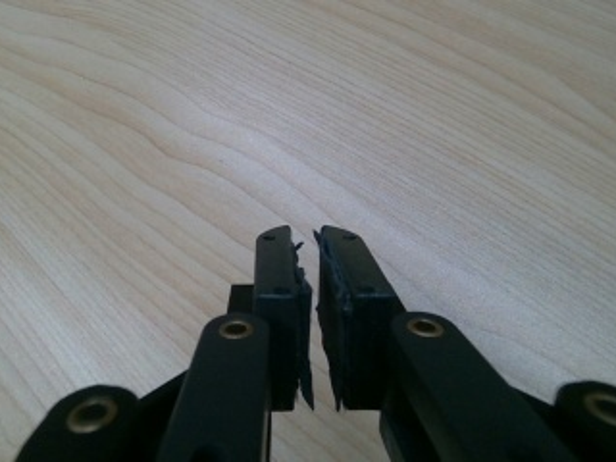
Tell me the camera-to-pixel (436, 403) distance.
Seen from the camera, pixel (436, 403) lies at a depth of 5.6 centimeters.

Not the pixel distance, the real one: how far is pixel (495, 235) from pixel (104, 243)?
Taking depth into account, pixel (495, 235) and pixel (104, 243) are 15.0 centimeters apart.

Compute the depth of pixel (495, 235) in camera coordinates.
The depth of pixel (495, 235) is 15.8 centimeters.

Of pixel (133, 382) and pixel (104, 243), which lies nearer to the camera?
For pixel (133, 382) versus pixel (104, 243), closer to the camera is pixel (133, 382).

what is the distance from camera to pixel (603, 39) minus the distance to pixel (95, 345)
Depth-wise, pixel (603, 39) exceeds pixel (95, 345) by 4.6 centimeters.

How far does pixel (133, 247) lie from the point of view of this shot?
The depth of pixel (133, 247) is 16.1 centimeters.

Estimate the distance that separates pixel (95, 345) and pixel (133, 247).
The segment joining pixel (95, 345) and pixel (133, 247) has a length of 3.9 centimeters.

